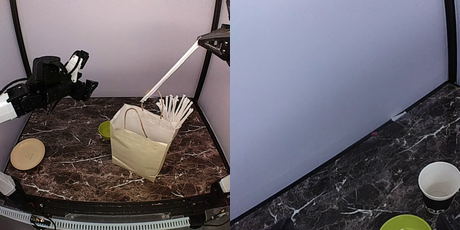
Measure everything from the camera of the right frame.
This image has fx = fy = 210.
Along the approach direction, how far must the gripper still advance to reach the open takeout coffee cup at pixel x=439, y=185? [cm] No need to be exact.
Looks like 26 centimetres.
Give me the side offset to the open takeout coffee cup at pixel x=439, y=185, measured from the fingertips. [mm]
Maybe 168 millimetres right.
